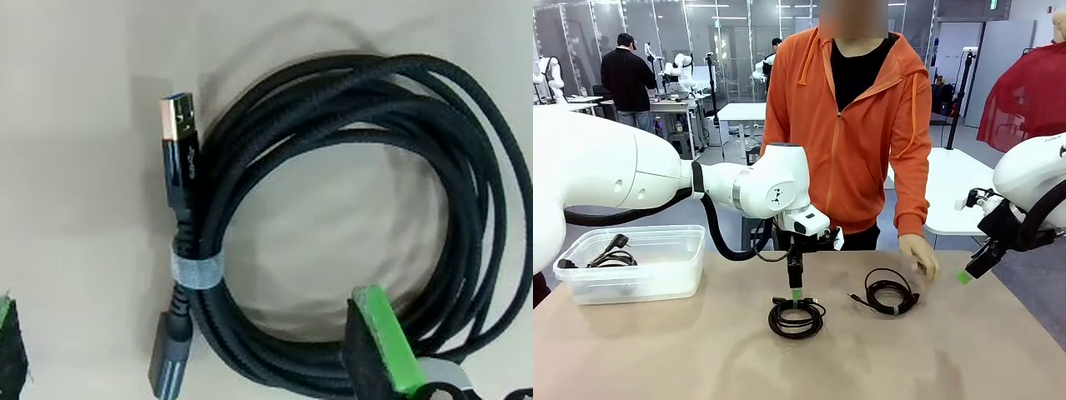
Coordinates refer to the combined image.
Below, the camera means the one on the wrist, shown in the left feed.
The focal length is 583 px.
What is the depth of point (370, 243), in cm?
20.5
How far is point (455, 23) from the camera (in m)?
0.181
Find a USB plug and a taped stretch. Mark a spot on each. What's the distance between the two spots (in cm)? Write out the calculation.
USB plug: pixel (179, 124), depth ≈ 16.9 cm
Taped stretch: pixel (195, 272), depth ≈ 17.8 cm
Offset across the image ≈ 4.5 cm
Depth offset = 17.8 - 16.9 = 0.9 cm
Total distance = √(offset across the image² + depth offset²) = √(4.5² + 0.9²) = 4.6 cm
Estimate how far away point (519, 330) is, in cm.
22.7
